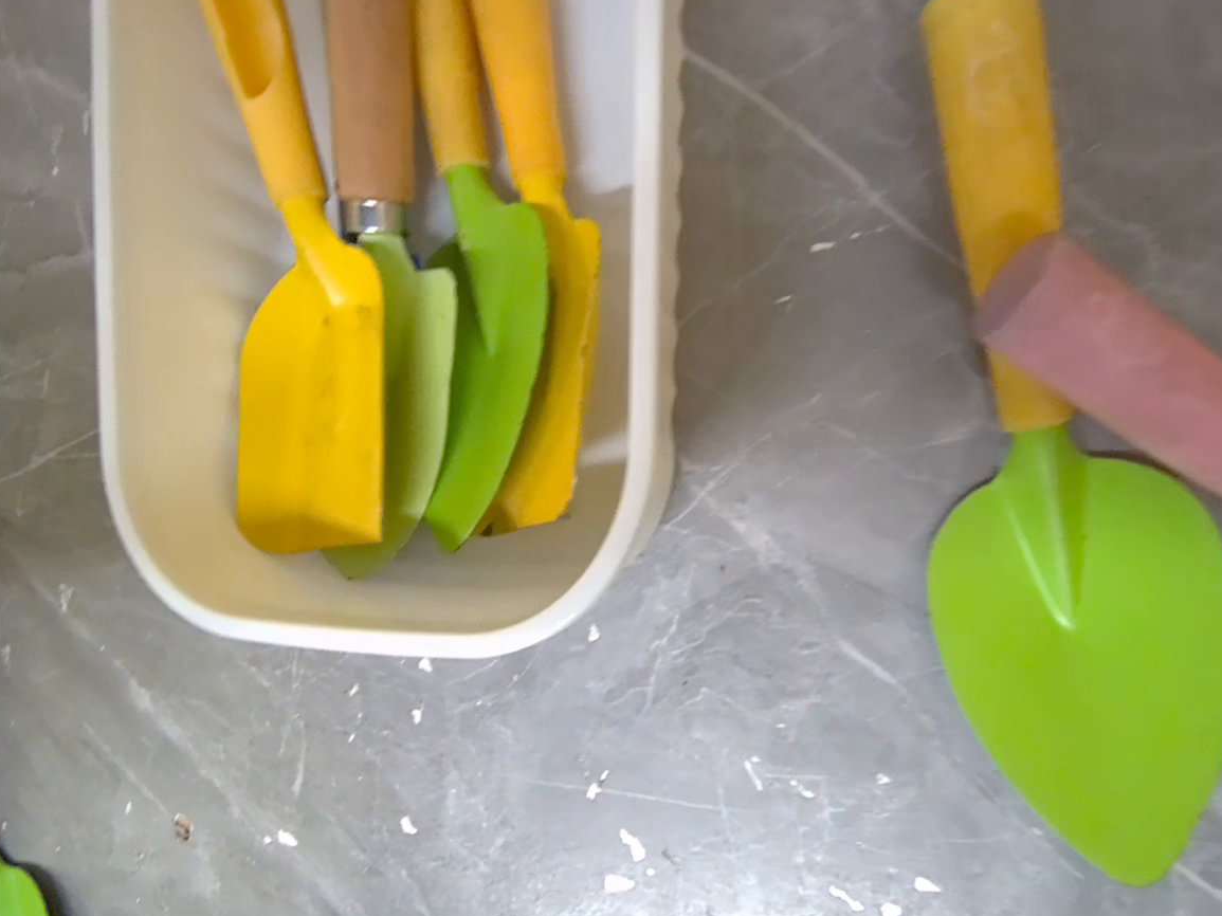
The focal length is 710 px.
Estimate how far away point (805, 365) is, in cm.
21.4
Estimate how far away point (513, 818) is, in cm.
24.7
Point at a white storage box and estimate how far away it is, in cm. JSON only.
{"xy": [192, 238], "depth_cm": 22.1}
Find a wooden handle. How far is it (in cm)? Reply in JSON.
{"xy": [368, 164], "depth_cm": 21.0}
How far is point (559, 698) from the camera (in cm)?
24.0
